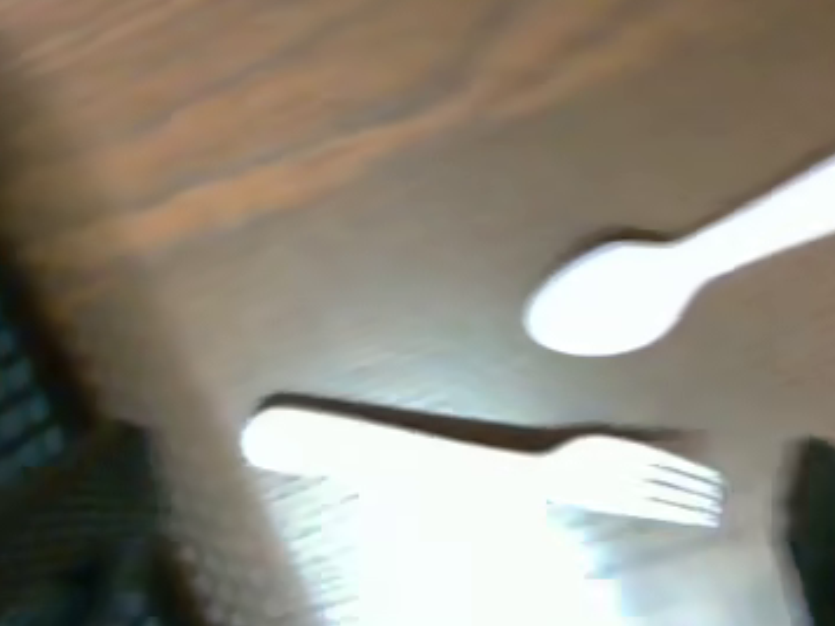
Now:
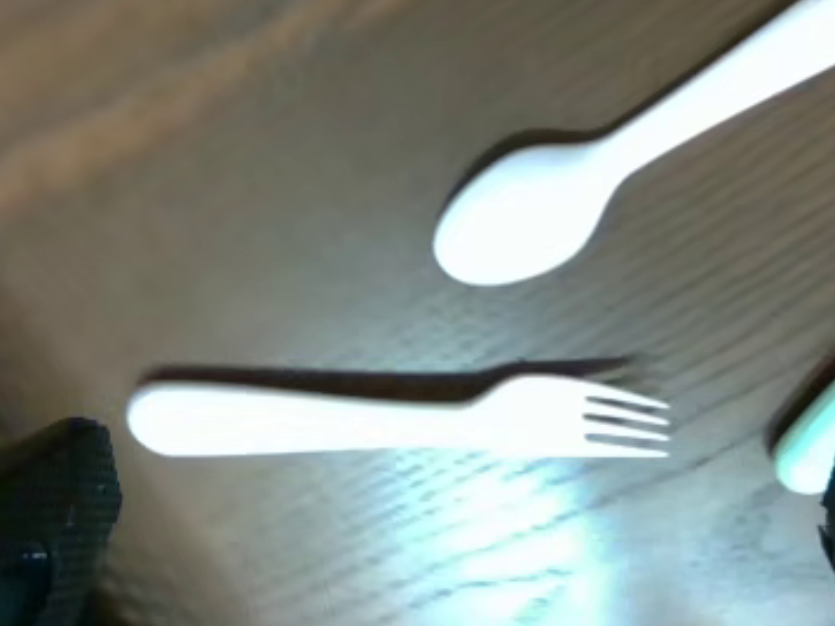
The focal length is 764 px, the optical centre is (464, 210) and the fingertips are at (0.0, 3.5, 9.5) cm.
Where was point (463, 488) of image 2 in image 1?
[528, 530]
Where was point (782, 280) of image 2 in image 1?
[823, 377]
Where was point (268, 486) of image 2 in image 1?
[356, 509]
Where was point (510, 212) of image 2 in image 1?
[598, 294]
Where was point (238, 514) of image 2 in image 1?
[325, 532]
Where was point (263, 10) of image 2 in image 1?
[415, 102]
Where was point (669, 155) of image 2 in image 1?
[748, 267]
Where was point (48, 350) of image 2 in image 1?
[185, 366]
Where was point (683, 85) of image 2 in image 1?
[752, 203]
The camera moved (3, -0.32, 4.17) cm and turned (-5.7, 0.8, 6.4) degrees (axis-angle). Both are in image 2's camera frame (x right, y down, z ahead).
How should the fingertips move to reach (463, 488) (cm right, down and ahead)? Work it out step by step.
Same point in image 1: (528, 530)
Lens distortion: small
With the camera's turn undone = (528, 530) rotated by (5.7, -0.8, -6.4) degrees = (545, 436)
Parallax in x = 545 - 463 = 82 px
Pixels from centre = 545 - 464 = 81 px
Depth = (focal length × move right - pixels from centre × move ahead) / parallax = (764 × 3 - 81 × 4.17) / 82 = (2292 - 337.77) / 82 = 1954.23 / 82 = 23.8 cm
Right of the camera = (x - centre x) × depth / focal length = (463 - 464) × 23.8 / 764 = 0.0 cm
Down from the camera = (y - centre y) × depth / focal length = (488 - 210) × 23.8 / 764 = 8.7 cm
From the fingertips = (right, down, depth) - fingertips = (0.0, 8.7, 23.8) - (0.0, 3.5, 9.5) = (0.0, 5.2, 14.3) cm
Between the fingers? no
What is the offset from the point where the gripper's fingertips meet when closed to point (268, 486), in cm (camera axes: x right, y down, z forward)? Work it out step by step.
Same point in image 1: (356, 509)
Lens distortion: small
With the camera's turn undone = (356, 509) rotated by (5.7, -0.8, -6.4) degrees = (378, 435)
Parallax in x = 378 - 268 = 110 px
Pixels from centre = 378 - 464 = -86 px
Depth = (focal length × move right - pixels from centre × move ahead) / parallax = (764 × 3 - (-86) × 4.17) / 110 = (2292 - (-358.62)) / 110 = 2650.62 / 110 = 24.1 cm
Right of the camera = (x - centre x) × depth / focal length = (268 - 464) × 24.1 / 764 = -6.2 cm
Down from the camera = (y - centre y) × depth / focal length = (486 - 210) × 24.1 / 764 = 8.7 cm
From the fingertips = (right, down, depth) - fingertips = (-6.2, 8.7, 24.1) - (0.0, 3.5, 9.5) = (-6.2, 5.2, 14.6) cm
Between the fingers? no
